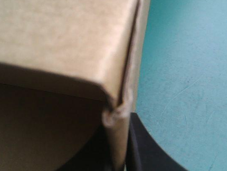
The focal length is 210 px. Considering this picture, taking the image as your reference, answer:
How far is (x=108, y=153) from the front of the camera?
8.1 cm

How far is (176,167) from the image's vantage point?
0.071 meters

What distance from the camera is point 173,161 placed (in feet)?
0.247

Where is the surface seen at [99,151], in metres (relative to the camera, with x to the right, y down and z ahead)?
(-0.005, 0.025, 0.081)

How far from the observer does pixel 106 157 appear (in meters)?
0.077

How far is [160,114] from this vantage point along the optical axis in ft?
0.826

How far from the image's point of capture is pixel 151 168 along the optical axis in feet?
0.228

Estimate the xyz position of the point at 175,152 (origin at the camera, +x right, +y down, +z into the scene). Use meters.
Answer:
(0.067, 0.072, 0.228)

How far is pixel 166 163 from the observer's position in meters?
0.073

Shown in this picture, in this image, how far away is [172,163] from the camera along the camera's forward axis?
0.240 feet

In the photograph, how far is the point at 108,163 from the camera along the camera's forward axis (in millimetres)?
74

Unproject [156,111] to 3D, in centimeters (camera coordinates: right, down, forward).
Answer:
(5.3, 3.2, 25.3)

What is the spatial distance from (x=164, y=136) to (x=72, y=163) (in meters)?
0.182
